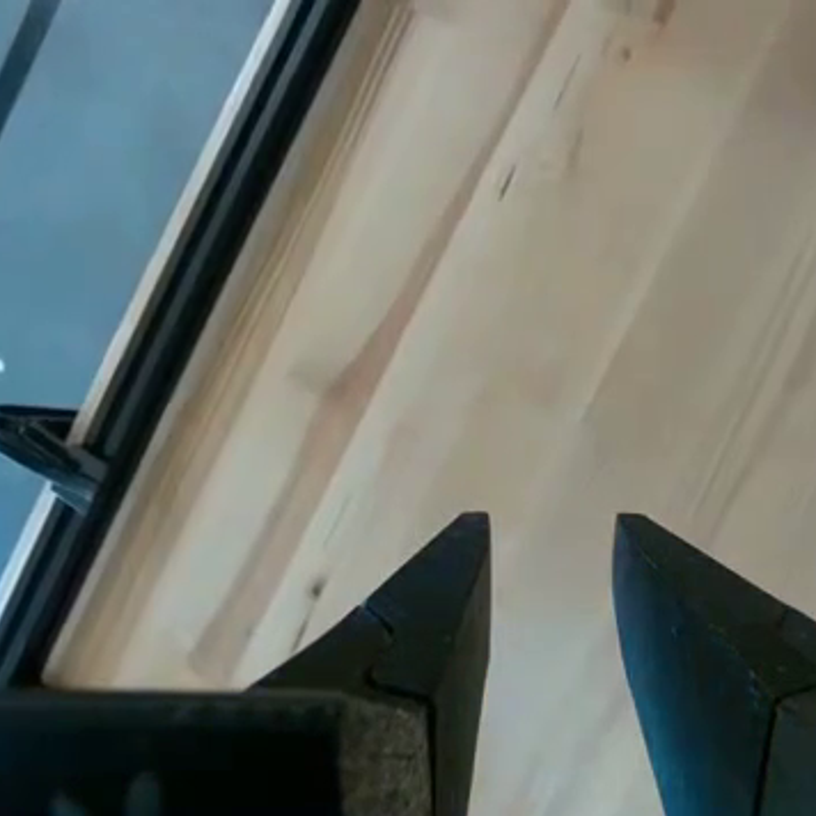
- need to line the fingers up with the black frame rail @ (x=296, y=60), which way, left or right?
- Left.
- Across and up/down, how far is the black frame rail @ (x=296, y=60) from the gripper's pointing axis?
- Move 0.101 m to the left and 0.094 m up.
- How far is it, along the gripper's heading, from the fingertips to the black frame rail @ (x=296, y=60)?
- Close to 0.277 m.
